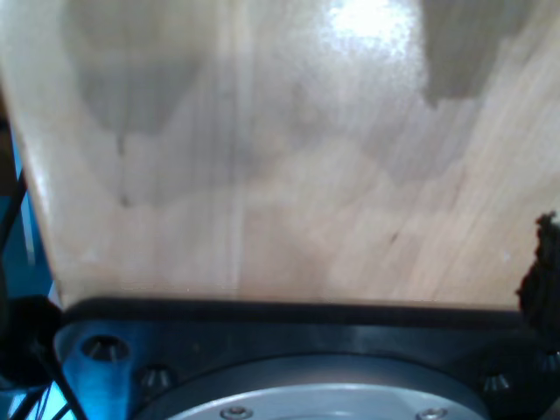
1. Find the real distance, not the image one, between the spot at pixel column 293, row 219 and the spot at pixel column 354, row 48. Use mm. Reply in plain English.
The spot at pixel column 293, row 219 and the spot at pixel column 354, row 48 sit about 41mm from each other.
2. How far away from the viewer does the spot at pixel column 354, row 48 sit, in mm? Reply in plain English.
The spot at pixel column 354, row 48 sits 93mm from the camera.
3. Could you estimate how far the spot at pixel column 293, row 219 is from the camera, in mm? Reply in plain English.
Along the camera's viewing axis, the spot at pixel column 293, row 219 is 119mm out.
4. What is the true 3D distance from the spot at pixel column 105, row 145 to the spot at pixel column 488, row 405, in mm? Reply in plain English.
Measured point to point, the spot at pixel column 105, row 145 and the spot at pixel column 488, row 405 are 141mm apart.
